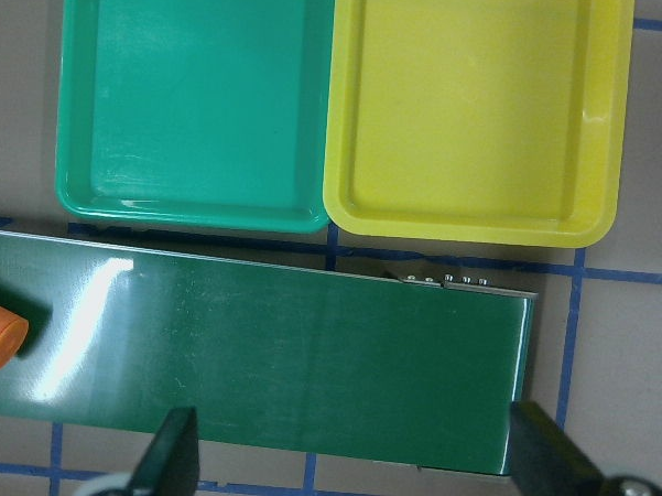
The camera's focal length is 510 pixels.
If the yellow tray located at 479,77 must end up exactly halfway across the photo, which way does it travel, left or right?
left
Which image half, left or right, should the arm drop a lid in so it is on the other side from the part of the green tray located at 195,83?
right
